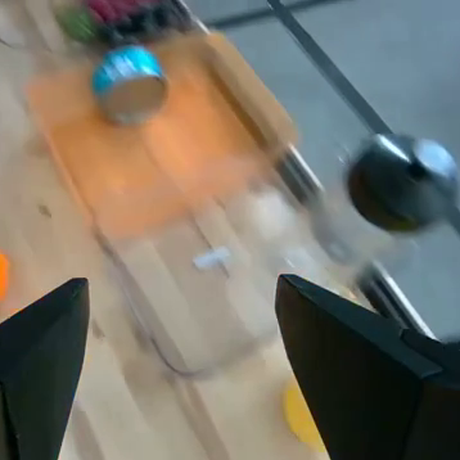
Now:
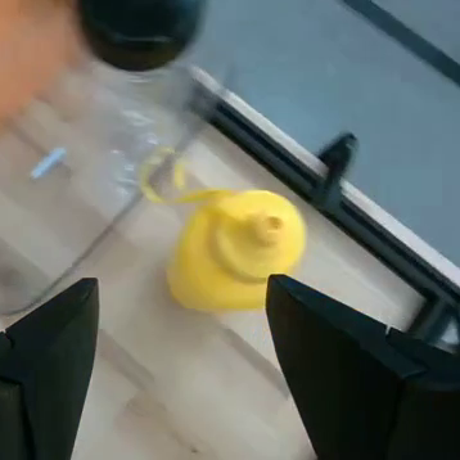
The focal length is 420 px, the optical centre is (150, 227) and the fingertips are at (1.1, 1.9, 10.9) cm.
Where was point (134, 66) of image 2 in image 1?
[378, 222]
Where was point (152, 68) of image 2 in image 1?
[387, 229]
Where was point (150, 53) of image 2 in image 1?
[398, 222]
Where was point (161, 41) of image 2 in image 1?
[409, 219]
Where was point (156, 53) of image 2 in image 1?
[400, 223]
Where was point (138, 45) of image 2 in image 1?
[396, 215]
